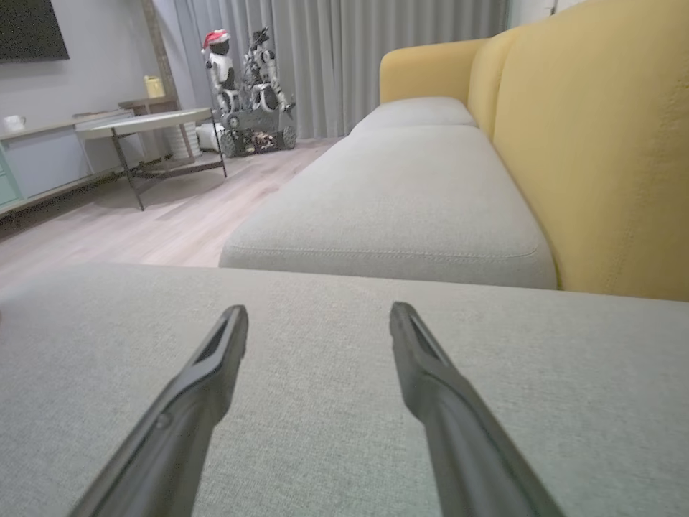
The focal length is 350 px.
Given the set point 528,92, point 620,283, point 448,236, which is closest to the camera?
point 620,283

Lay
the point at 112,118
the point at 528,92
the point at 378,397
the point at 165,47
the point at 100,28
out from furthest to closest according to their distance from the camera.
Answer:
the point at 165,47
the point at 100,28
the point at 112,118
the point at 528,92
the point at 378,397

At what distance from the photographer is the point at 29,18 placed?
2048 mm

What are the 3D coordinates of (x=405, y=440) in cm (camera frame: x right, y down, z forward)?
(3.6, 10.9, 20.6)

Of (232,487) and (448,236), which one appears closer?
(232,487)

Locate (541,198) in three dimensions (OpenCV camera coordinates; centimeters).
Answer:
(35.8, -10.8, 68.2)

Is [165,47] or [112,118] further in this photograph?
[165,47]

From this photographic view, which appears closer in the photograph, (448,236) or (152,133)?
(448,236)

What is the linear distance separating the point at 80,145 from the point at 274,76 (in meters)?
1.696

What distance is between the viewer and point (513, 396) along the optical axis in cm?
23.3

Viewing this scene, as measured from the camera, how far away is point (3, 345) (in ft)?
1.056

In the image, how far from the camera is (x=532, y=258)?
0.532 m

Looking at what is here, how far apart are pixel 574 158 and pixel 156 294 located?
23.83 inches

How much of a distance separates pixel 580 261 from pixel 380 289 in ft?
1.016

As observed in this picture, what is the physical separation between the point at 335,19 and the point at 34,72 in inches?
94.87

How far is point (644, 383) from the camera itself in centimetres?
24.2

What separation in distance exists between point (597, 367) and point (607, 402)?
34 mm

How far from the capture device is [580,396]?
0.233m

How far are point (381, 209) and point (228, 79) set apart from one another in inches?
133.58

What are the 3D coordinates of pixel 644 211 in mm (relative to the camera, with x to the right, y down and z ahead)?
(330, -51, 411)

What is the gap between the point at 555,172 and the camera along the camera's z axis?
2.051ft

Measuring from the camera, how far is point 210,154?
3394 millimetres

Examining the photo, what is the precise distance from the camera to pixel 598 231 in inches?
18.47
